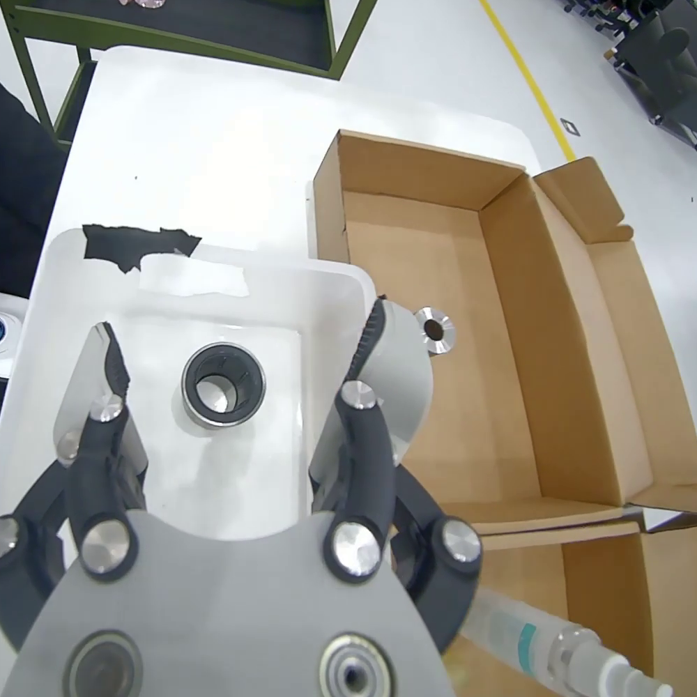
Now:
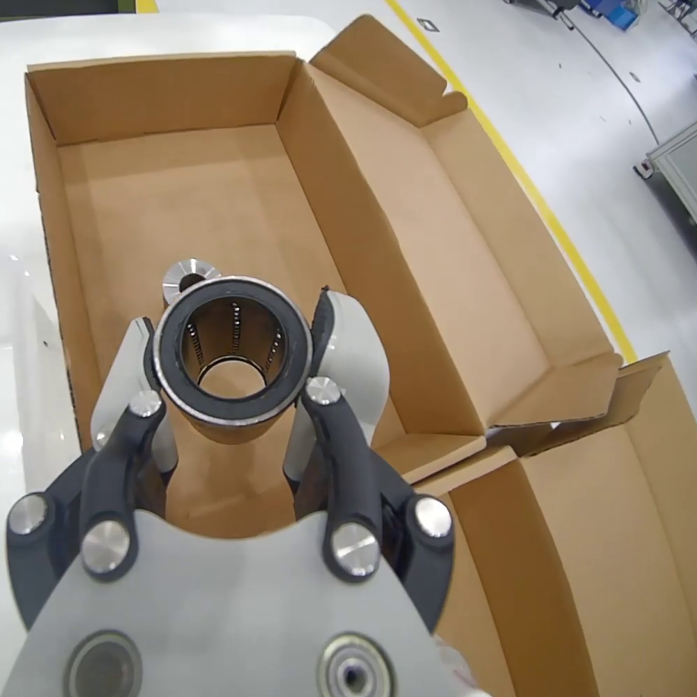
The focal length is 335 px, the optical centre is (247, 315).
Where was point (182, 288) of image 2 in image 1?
[426, 330]
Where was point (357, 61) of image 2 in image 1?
[568, 186]
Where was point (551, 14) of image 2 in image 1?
[694, 145]
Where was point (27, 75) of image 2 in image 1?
[338, 136]
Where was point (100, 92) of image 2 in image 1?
[376, 160]
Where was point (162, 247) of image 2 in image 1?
[384, 286]
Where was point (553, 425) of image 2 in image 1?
[675, 513]
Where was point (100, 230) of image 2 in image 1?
hidden
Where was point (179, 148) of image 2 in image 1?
[405, 212]
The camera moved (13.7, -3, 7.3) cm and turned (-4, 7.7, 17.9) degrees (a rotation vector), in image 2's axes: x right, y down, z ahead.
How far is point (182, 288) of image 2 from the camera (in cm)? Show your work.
Match in image 1: (426, 330)
Lens distortion: small
With the camera's turn undone = (426, 330) rotated by (4, -7.7, -17.9) degrees = (366, 261)
Shift in x = 366 - 182 = 184 px
Pixels from centre = 366 - 247 = 119 px
Depth = (focal length * move right - pixels from centre * move ahead) / shift = (335 * 13.7 - 119 * 7.3) / 184 = (4589.5 - 868.7) / 184 = 3720.8 / 184 = 20.2 cm
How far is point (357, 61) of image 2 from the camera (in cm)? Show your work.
Match in image 1: (568, 186)
Lens distortion: too large to triangulate
Depth by eye ≈ 27.9 cm
